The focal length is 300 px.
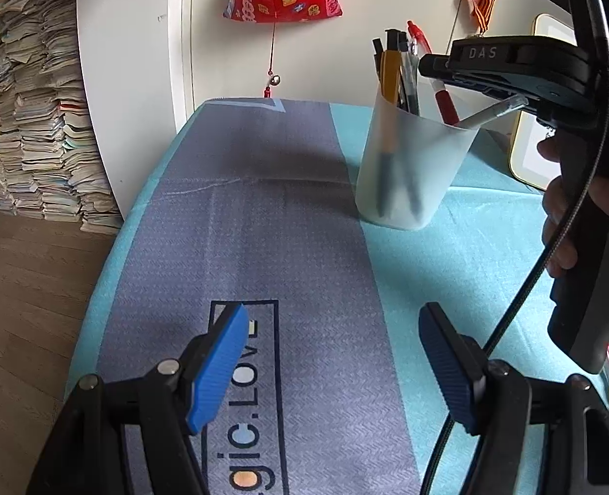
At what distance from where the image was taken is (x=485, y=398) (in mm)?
63

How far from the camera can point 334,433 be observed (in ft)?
0.414

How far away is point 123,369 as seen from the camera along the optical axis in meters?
0.134

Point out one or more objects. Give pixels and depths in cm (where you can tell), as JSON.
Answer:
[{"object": "worktop", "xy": [483, 263], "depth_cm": 20.7}, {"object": "frosted pen cup", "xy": [409, 164], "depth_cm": 18.3}, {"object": "red pen", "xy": [446, 105]}]

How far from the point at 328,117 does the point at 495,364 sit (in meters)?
0.341

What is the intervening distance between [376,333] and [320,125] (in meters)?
0.253

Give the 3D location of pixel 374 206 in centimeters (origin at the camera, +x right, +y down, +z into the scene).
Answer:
(5.2, -3.0, 21.7)

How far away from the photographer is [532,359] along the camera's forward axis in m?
0.150

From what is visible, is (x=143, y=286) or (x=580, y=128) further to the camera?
(x=143, y=286)

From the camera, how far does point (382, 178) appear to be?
0.199 meters

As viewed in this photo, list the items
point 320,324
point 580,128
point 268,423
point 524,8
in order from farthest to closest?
point 524,8 > point 320,324 > point 268,423 > point 580,128

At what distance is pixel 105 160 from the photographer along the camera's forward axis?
0.615 meters

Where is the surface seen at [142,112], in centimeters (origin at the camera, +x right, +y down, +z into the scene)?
(-35.3, -27.5, 52.8)

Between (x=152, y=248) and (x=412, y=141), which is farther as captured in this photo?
(x=152, y=248)

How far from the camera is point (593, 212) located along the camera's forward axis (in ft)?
0.283

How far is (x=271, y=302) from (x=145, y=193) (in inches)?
5.79

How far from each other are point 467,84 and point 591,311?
0.153 metres

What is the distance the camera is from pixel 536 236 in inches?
9.17
